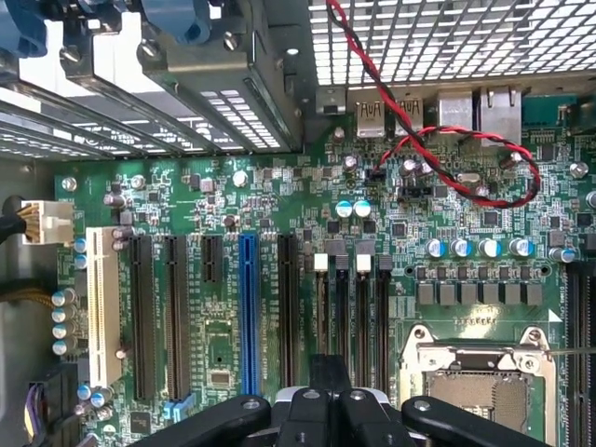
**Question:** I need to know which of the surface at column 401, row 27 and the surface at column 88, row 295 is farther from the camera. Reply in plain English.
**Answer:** It would be the surface at column 88, row 295.

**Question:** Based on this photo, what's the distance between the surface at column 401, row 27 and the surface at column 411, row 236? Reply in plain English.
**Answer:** Straight line: 107 millimeters.

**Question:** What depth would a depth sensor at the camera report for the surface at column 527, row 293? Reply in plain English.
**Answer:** The camera is 177 millimeters from the surface at column 527, row 293.

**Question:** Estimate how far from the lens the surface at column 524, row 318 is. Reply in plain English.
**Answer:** I'd estimate 184 millimeters.

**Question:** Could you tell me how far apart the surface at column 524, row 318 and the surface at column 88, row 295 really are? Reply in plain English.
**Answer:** I'd say 226 millimeters.

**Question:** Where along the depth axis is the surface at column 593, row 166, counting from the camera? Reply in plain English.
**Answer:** The surface at column 593, row 166 sits about 180 millimeters away.

